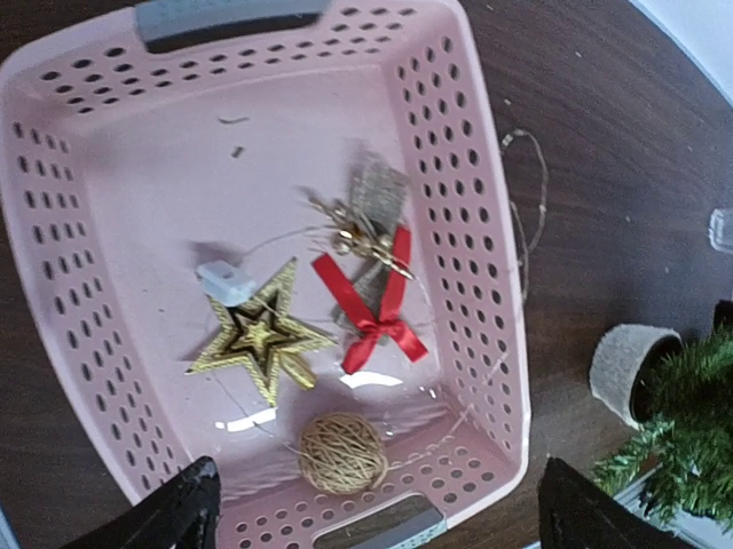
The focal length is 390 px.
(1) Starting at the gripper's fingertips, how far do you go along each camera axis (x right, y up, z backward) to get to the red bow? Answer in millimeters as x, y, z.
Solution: [-14, 39, -141]
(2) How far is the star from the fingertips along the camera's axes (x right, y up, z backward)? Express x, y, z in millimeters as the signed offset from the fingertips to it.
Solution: [-70, 22, -126]
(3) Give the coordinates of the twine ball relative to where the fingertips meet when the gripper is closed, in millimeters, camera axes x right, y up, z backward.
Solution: [-21, -47, -112]
